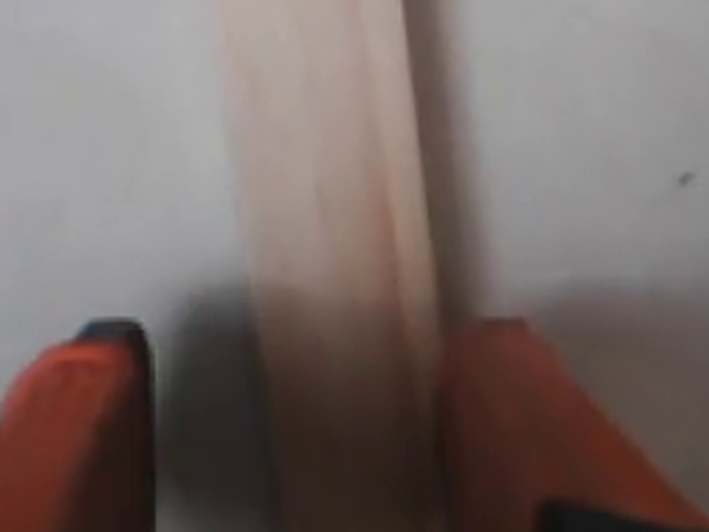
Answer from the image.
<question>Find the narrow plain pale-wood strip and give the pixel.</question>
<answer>(304, 94)</answer>
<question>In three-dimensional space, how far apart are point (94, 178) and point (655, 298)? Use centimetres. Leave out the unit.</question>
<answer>5.6</answer>
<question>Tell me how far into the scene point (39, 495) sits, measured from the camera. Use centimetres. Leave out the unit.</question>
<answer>8.8</answer>
